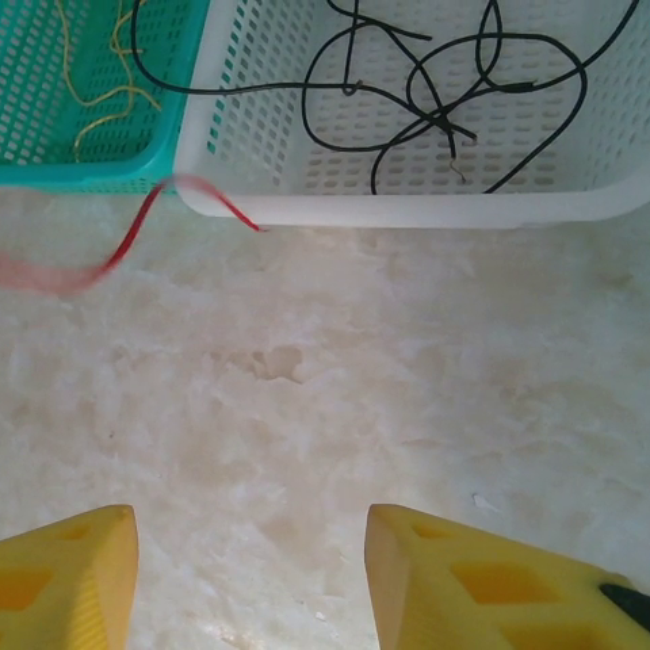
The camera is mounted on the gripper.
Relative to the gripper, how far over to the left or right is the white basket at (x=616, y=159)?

Roughly 18.5cm right for the white basket at (x=616, y=159).

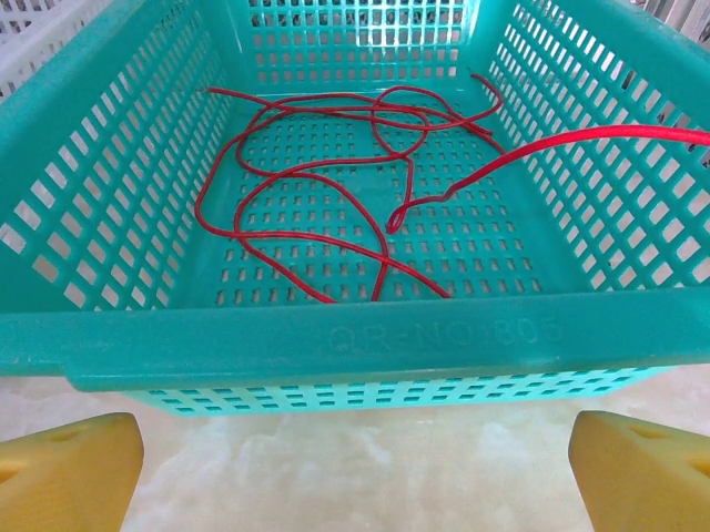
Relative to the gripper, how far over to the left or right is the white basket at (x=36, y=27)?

Roughly 14.6cm left for the white basket at (x=36, y=27).

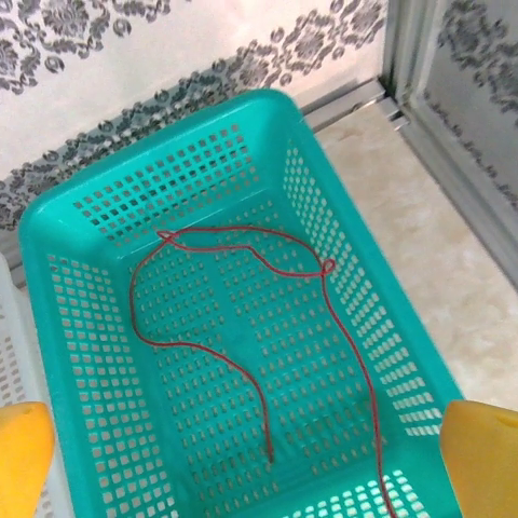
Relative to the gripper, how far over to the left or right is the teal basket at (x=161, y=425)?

Roughly 7.5cm left for the teal basket at (x=161, y=425).

